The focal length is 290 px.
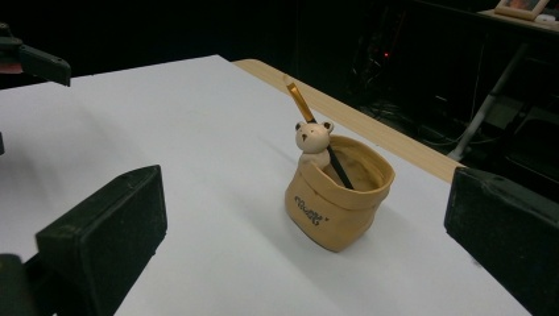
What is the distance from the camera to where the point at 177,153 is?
34.3 centimetres

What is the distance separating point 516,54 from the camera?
1219 mm

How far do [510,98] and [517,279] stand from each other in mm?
1648

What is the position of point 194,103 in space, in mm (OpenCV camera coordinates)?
(-130, -84, 442)

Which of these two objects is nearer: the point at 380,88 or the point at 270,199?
the point at 270,199

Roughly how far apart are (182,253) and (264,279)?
0.072 m

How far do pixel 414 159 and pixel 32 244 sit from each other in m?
0.448

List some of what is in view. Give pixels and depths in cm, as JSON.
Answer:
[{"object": "thin brush", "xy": [303, 111], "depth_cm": 24.2}, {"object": "pot", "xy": [339, 198], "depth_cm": 21.6}]

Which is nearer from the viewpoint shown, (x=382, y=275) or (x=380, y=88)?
(x=382, y=275)

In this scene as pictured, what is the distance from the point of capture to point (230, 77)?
0.534 m

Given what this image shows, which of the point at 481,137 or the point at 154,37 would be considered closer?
the point at 154,37

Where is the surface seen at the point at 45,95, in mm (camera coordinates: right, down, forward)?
(-335, -89, 408)

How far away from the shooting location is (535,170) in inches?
32.92

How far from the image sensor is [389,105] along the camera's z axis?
2.020m

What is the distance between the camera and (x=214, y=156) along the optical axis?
0.347m

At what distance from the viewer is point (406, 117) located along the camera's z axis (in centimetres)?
189.9

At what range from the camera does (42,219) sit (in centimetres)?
25.0

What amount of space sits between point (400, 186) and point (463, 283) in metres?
0.121
